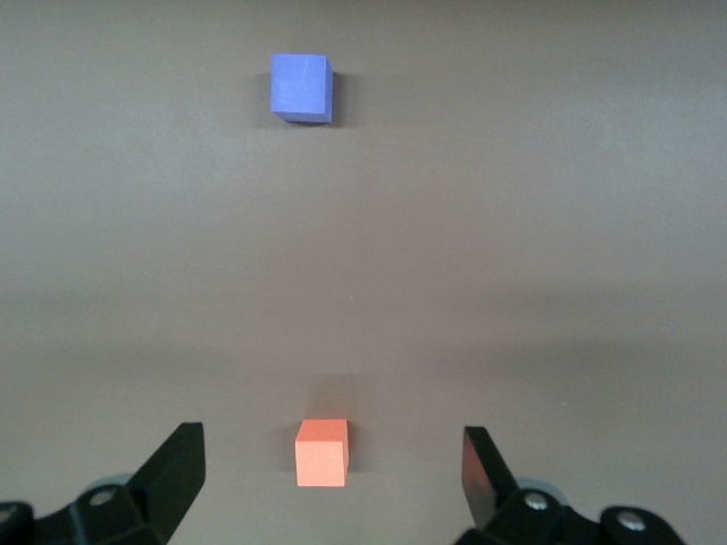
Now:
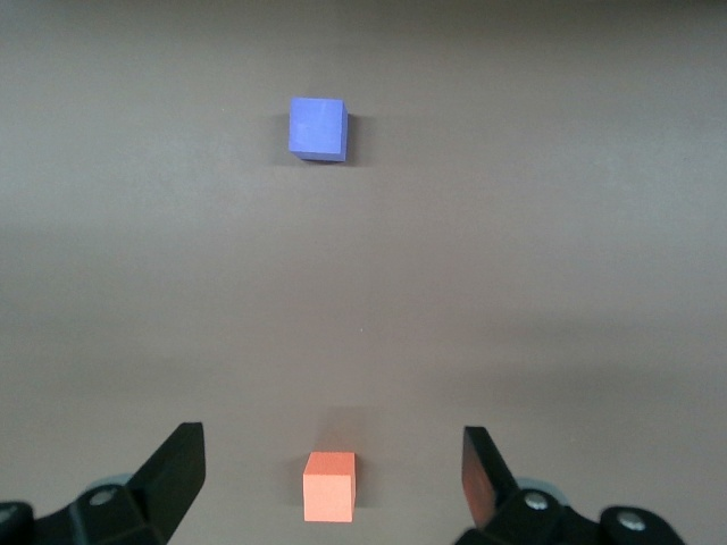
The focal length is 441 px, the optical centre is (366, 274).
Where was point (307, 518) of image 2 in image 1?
[300, 483]
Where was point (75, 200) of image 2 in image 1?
[52, 167]
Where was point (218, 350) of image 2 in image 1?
[206, 319]
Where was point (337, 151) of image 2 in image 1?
[322, 111]
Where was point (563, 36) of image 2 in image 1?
out of view
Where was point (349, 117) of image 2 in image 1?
[334, 75]
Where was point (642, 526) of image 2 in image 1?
on the gripper
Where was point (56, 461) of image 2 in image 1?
[48, 433]
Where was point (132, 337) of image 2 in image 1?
[118, 308]
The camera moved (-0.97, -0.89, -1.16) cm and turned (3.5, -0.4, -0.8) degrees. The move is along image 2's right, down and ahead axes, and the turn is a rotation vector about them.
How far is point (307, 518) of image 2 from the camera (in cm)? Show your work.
Match in image 1: (300, 483)
Lens distortion: small
With the camera's turn undone = (300, 483) rotated by (-3.5, 0.4, 0.8) degrees = (298, 516)
Disparity in x = 298 - 307 = -9 px, too small to triangulate
Depth ≈ 54.9 cm
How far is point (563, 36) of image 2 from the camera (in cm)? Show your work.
Match in image 1: out of view, so can't triangulate
Depth ≈ 52.5 cm
